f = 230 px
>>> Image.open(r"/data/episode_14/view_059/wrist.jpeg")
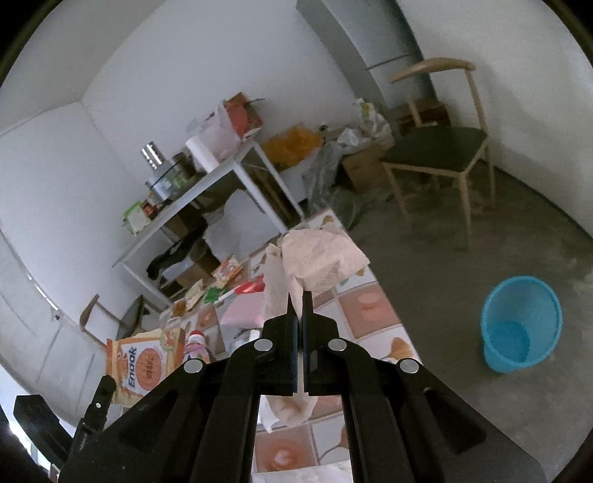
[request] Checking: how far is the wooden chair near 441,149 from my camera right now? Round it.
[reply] Relative to the camera, the wooden chair near 441,149 sits at a depth of 0.66 metres.
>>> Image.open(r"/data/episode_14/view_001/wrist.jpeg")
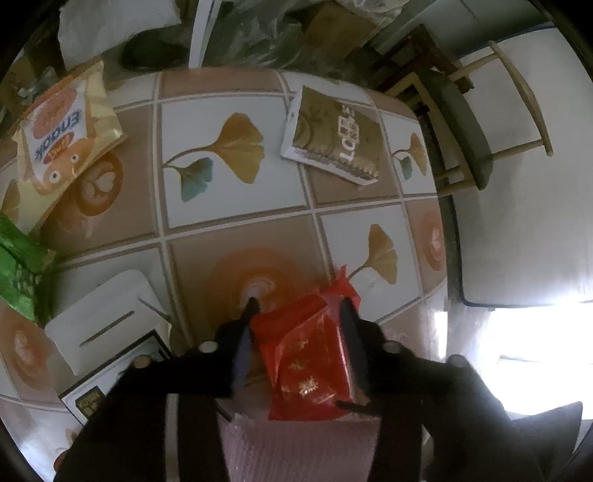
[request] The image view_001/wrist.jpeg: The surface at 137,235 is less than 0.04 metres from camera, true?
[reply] No.
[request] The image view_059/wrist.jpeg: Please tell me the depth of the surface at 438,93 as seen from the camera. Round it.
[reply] The estimated depth of the surface at 438,93 from the camera is 1.09 metres.
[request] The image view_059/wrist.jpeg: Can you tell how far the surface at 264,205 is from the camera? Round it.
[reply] The camera depth at the surface at 264,205 is 1.03 metres.
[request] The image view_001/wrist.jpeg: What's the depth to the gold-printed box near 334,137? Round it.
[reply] The depth of the gold-printed box near 334,137 is 0.13 metres.
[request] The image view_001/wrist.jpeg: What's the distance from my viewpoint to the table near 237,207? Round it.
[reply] In camera coordinates, the table near 237,207 has a depth of 0.13 metres.
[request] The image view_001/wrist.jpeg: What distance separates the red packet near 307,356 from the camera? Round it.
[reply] From where the picture was taken, the red packet near 307,356 is about 0.11 metres away.
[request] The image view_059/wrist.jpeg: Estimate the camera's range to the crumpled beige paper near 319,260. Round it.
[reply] Measured from the camera, the crumpled beige paper near 319,260 is 0.11 metres away.
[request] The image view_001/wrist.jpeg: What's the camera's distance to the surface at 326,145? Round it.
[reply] The photo places the surface at 326,145 at a depth of 0.13 metres.
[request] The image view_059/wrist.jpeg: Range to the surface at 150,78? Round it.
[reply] The estimated depth of the surface at 150,78 from the camera is 1.45 metres.
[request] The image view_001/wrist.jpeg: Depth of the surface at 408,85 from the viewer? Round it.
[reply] The distance between the lens and the surface at 408,85 is 0.47 metres.
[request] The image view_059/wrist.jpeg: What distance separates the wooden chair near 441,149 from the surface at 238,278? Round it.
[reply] The real-world distance between the wooden chair near 441,149 and the surface at 238,278 is approximately 0.81 metres.
